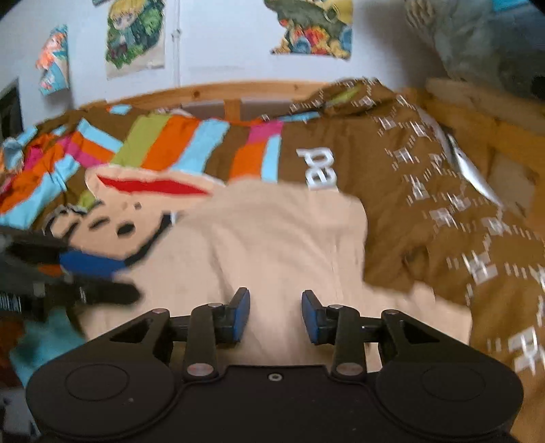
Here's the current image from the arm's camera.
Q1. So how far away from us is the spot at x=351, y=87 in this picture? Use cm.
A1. 55.2 cm

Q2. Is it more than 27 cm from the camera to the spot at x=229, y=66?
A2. yep

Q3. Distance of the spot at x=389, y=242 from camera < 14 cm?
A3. nope

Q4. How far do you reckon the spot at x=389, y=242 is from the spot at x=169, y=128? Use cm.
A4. 59.5 cm

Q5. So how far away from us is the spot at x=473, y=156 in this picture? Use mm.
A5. 366 mm

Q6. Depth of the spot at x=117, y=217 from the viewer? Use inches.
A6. 14.8 in

